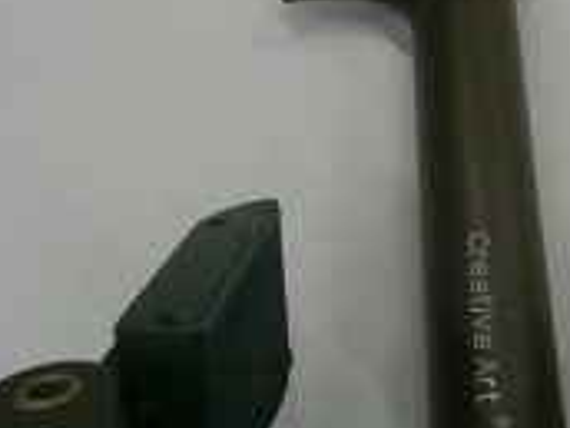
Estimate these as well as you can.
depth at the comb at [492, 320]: 9 cm
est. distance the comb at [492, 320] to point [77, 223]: 9 cm
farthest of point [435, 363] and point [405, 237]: point [405, 237]
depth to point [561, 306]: 11 cm
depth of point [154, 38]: 16 cm
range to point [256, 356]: 9 cm
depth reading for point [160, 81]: 16 cm
